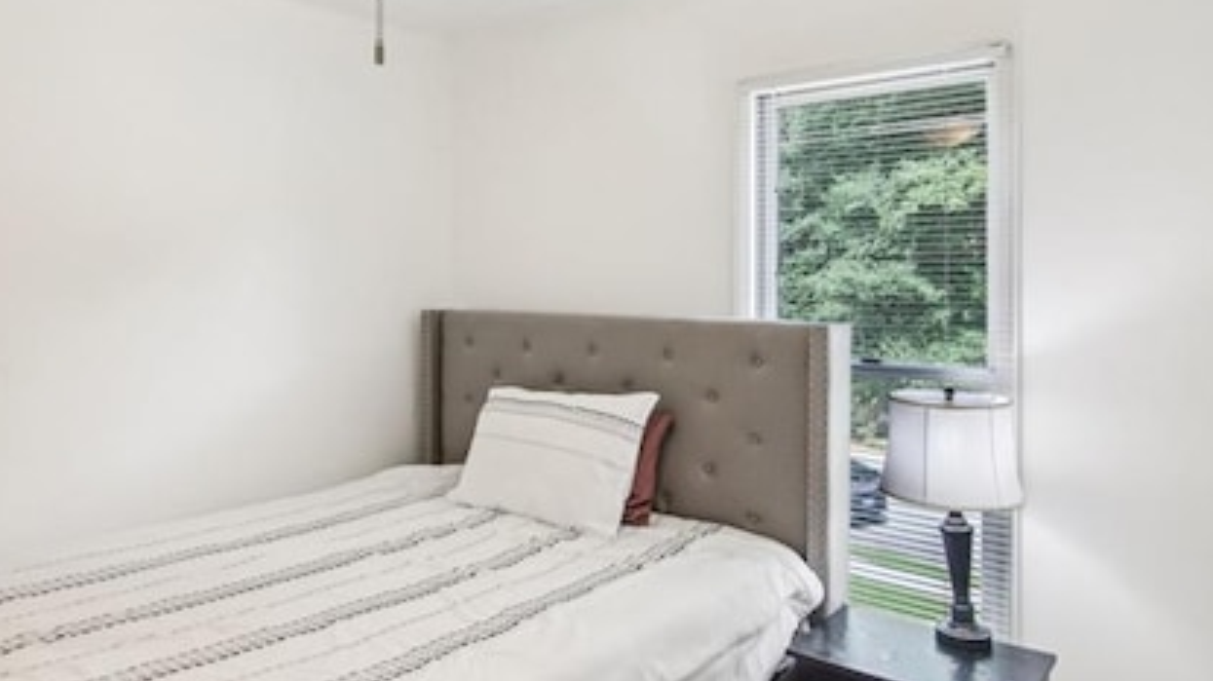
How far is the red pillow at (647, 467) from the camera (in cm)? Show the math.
Edges: (662, 407), (637, 526)
Real size ≈ 37.3 cm
Size in pixels = √((662 − 637)² + (526 − 407)²) = 122 px
Focal length ≈ 900 px
Depth = focal length × real size ÷ size in pixels = 900 × 37.3 ÷ 122 = 275.2 cm
